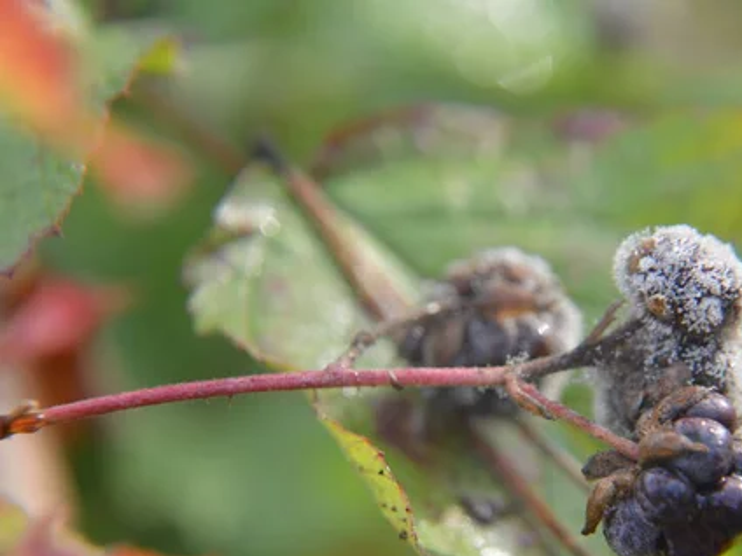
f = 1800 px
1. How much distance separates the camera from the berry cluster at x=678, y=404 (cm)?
12.8 cm
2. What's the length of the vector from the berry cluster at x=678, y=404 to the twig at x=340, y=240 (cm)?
5.6 cm
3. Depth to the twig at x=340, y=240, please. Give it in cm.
17.4 cm
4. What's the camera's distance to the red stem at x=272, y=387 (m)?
0.130 m
